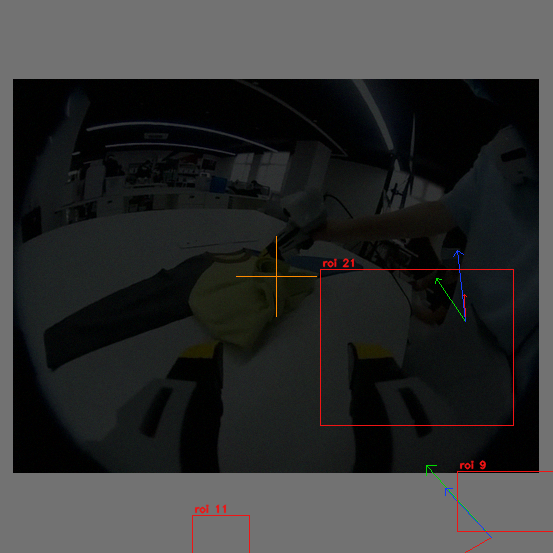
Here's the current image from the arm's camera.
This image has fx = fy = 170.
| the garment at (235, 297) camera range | 29.8 centimetres |
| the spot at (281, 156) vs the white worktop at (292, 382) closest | The white worktop at (292, 382) |
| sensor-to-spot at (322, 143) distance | 357.3 centimetres |
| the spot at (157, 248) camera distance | 38.8 centimetres |
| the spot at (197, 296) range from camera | 27.4 centimetres |
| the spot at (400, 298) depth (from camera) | 49.4 centimetres |
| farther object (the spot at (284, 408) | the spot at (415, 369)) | The spot at (415, 369) |
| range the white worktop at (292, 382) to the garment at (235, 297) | 17.8 centimetres |
